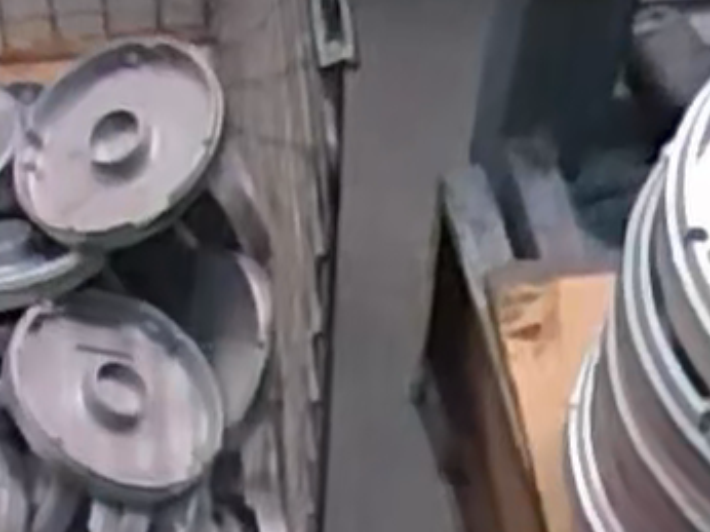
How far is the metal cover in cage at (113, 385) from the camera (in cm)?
93.9
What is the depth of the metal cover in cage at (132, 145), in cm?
94.2
